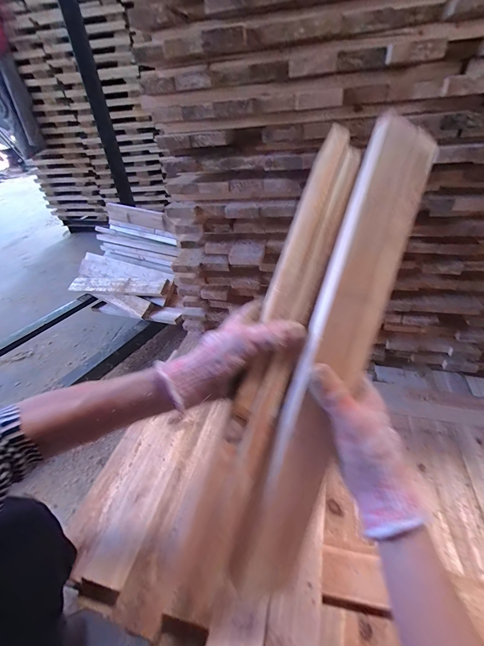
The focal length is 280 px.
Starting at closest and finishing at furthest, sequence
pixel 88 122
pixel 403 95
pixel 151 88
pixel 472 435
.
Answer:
pixel 403 95
pixel 151 88
pixel 472 435
pixel 88 122

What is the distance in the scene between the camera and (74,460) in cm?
78.9

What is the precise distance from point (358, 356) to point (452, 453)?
39.8 centimetres

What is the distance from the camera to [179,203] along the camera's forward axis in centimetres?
56.2

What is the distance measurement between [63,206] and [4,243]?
20.46 inches

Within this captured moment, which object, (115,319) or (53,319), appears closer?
(53,319)

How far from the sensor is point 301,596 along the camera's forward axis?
0.344 meters

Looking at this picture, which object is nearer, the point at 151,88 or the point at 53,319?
the point at 151,88

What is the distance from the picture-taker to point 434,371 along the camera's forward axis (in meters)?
0.653

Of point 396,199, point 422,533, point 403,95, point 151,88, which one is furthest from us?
point 151,88

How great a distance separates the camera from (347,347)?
27.8 cm

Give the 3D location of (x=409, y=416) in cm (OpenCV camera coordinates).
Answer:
(33.1, 18.5, 56.2)

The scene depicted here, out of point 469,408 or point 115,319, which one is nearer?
point 469,408

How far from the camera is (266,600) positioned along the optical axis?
343 millimetres

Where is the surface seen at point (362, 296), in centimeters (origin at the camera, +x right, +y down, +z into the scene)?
(11.6, -2.6, 27.3)

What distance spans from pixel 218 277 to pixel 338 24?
426mm

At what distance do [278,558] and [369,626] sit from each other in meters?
0.185

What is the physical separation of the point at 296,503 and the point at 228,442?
90mm

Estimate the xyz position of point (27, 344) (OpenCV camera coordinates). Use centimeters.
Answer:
(-90.4, 8.9, 119.7)

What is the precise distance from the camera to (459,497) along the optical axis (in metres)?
0.453

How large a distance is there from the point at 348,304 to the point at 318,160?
0.191 meters

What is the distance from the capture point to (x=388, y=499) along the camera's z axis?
233 millimetres

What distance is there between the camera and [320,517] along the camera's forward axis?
1.286ft
